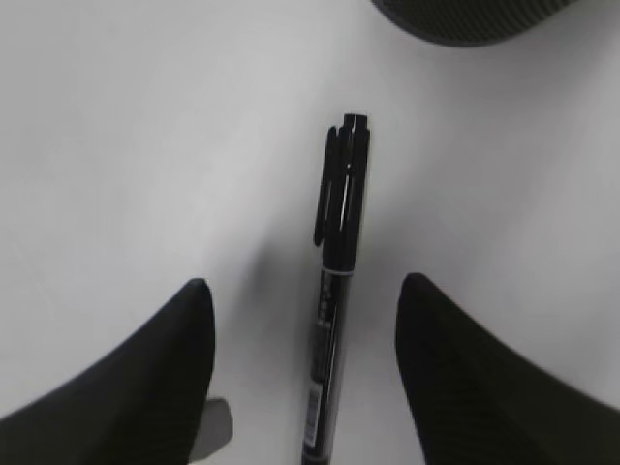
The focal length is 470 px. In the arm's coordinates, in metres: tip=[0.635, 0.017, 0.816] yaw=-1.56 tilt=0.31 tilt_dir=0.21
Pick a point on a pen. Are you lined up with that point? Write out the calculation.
Pen: at (341, 196)
Going straight down, the gripper lands at: (312, 274)
Gap right in the image: about 0.009 m
Gap up in the image: about 0.028 m
Image right, in the arm's axes = (cos(yaw), sin(yaw)) = (cos(-1.56), sin(-1.56)) = (0.011, -1.000)
Image up, in the arm's axes = (-sin(yaw), cos(yaw)) = (1.000, 0.011)
Move = gap right * image right + gap up * image up = 0.009 * (0.011, -1.000) + 0.028 * (1.000, 0.011) = (0.028, -0.009) m
New position = tip + move = (0.635, 0.017) + (0.028, -0.009) = (0.663, 0.008) m
Length of the move = sqrt(0.028^2 + (-0.009)^2) = 0.029 m
Lined up (within 0.02 m)? 0.029 >= 0.02, so no
